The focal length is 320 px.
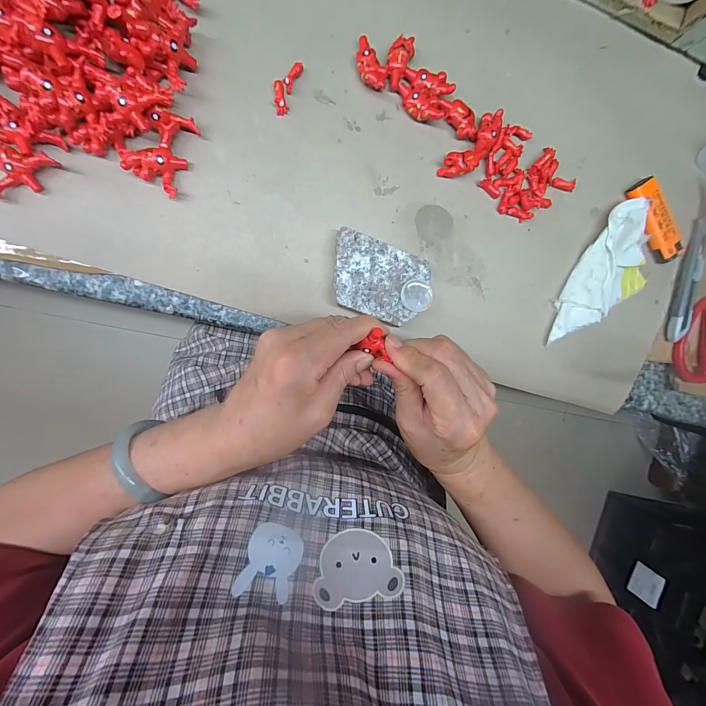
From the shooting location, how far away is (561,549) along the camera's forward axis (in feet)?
0.969

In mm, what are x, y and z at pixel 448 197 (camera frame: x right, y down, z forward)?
(85, -138, 288)

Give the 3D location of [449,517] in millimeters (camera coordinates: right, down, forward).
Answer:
(74, 127, 250)

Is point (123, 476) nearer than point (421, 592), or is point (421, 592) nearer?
point (421, 592)

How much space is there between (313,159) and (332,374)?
0.183 metres

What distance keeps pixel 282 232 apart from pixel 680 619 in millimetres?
1617

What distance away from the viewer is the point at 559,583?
0.284 m

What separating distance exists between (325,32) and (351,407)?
1.095 ft

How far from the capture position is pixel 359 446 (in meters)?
0.332

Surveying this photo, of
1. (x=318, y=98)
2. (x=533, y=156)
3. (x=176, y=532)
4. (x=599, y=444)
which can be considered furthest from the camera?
(x=599, y=444)

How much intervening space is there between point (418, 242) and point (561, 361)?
7.45 inches

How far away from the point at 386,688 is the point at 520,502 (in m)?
0.185

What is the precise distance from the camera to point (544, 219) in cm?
30.1

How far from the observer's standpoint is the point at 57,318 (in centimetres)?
100.4

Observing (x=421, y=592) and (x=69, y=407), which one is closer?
(x=421, y=592)

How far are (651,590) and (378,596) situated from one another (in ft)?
4.954

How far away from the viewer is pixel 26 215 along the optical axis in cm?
24.2

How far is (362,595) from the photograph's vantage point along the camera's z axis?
18.5cm

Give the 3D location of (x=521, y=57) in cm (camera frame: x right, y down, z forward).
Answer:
(15.0, -26.3, 28.8)

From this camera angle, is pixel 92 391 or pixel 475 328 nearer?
pixel 475 328

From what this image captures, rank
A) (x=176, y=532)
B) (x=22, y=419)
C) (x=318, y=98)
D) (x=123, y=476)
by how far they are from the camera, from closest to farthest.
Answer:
(x=176, y=532), (x=123, y=476), (x=318, y=98), (x=22, y=419)

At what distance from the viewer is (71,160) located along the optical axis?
23.9 cm

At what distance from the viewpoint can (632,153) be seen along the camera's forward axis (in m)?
0.317
